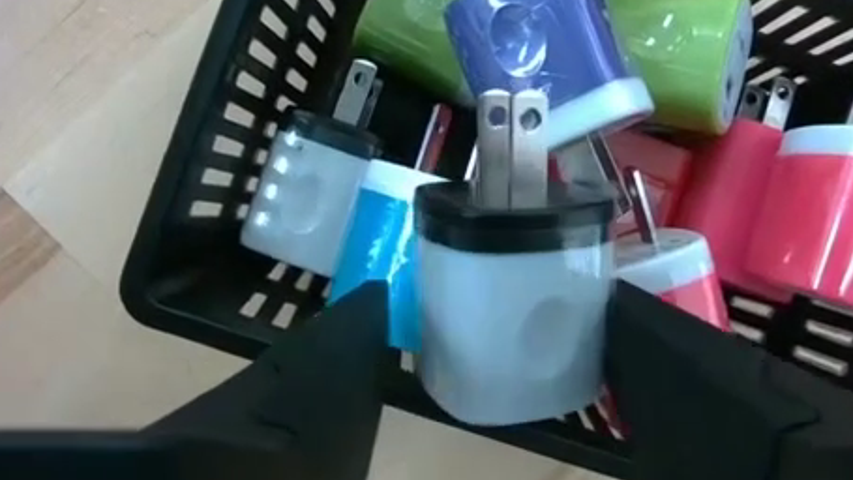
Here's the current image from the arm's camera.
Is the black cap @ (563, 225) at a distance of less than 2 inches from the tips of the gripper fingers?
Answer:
Yes.
